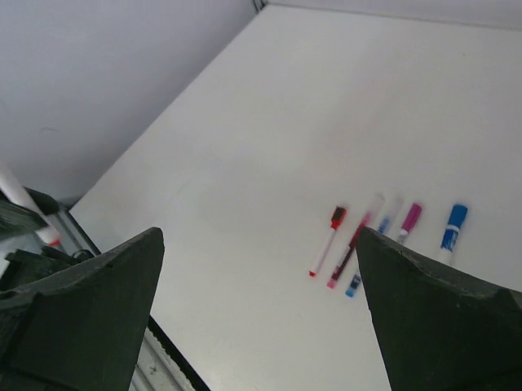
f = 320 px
How far does the TCP still need to travel forward to reach the level of the blue pen near (387, 221)?
=> Approx. 15.2 cm
distance left right from fingers to the blue pen near (387, 221)?
=> 16.5 cm right
By how much, and which way, is the magenta-capped pen near (416, 209) off to the side of the gripper?
=> 19.9 cm right
Is the gripper currently to the right of the red pen cap near (339, 213), so that it must move left? Answer yes or no.
=> No
